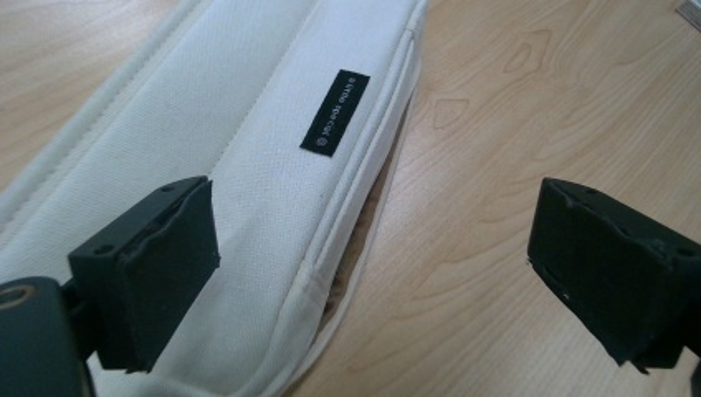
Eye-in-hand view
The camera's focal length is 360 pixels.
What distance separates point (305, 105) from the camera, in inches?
Around 5.3 in
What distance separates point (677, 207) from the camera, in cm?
Around 19.8 cm
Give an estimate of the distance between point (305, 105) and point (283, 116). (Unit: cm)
Around 0.9 cm
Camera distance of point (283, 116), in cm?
Around 13.2 cm
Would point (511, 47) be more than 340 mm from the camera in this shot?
No
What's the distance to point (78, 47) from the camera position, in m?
Around 0.182 m
